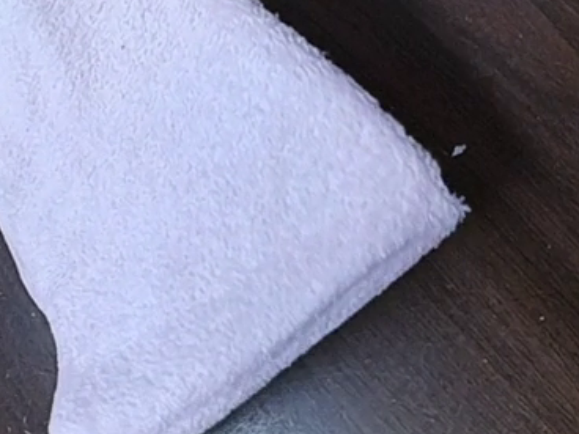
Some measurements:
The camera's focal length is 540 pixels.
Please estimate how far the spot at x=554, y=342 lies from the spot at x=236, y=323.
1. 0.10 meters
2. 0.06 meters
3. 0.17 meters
1
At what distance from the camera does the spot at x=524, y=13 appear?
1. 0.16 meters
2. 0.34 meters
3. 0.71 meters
1
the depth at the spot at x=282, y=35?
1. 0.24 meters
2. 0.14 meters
2
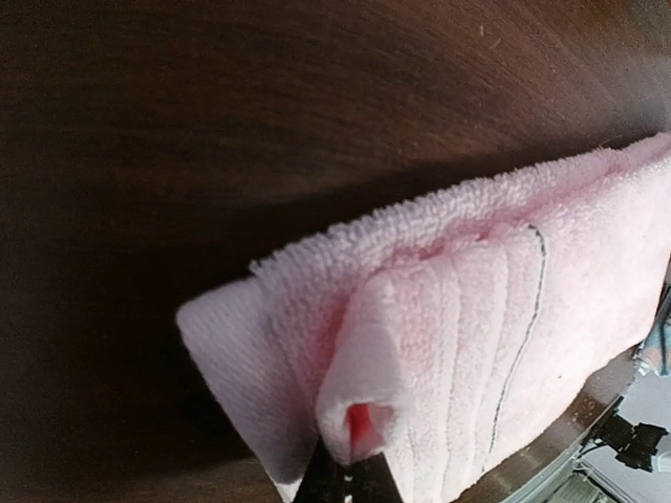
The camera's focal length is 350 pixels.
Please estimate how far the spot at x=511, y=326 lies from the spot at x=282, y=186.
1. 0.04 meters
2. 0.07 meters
2
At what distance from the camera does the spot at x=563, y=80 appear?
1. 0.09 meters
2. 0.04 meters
1
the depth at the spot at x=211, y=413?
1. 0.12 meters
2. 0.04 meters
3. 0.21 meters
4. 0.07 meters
4
